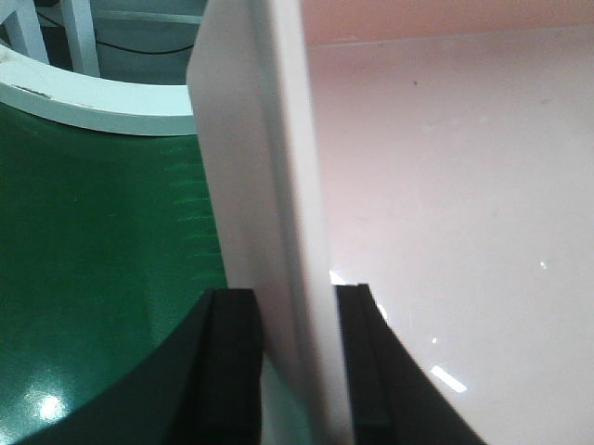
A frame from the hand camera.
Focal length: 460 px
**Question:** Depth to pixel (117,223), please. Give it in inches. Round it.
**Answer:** Around 17 in.

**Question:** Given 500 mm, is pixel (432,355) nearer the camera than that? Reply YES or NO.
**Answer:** YES

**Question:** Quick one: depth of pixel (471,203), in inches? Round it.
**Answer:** It's about 8 in away.

